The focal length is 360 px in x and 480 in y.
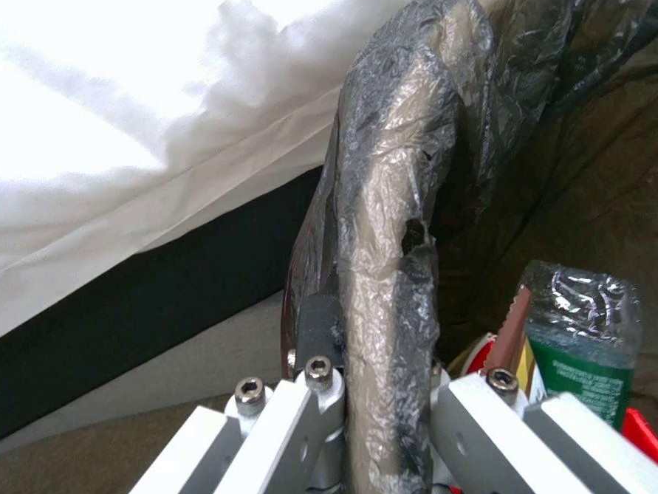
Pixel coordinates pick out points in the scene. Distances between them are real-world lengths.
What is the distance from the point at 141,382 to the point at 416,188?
1.770 ft

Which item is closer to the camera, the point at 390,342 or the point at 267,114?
the point at 390,342

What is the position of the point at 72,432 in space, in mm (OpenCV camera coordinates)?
(-392, 213, 539)

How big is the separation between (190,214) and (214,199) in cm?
2.2

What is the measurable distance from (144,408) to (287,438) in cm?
58.5

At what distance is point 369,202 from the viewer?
0.101 m

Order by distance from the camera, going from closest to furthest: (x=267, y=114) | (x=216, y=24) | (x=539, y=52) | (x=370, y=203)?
(x=370, y=203)
(x=539, y=52)
(x=216, y=24)
(x=267, y=114)

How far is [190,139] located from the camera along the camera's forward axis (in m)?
0.233

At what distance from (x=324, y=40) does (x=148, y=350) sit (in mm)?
347

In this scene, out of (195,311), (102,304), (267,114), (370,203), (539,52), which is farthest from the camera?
(195,311)

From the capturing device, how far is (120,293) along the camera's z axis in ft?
1.221

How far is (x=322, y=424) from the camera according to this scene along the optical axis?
95 millimetres

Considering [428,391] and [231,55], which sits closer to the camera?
[428,391]

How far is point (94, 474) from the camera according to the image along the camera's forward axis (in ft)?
1.700

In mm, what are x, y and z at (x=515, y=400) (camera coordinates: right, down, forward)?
(48, 30, 92)

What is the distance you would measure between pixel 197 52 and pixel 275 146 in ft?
0.300

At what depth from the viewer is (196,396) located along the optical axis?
0.581 metres

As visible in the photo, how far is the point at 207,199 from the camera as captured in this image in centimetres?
29.6

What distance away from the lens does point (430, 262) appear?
99mm

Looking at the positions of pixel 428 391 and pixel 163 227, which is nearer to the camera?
pixel 428 391

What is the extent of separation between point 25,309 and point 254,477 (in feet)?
0.948

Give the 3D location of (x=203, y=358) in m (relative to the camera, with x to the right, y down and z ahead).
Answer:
(-0.185, 0.123, 0.526)

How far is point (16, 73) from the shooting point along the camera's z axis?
18.9 cm
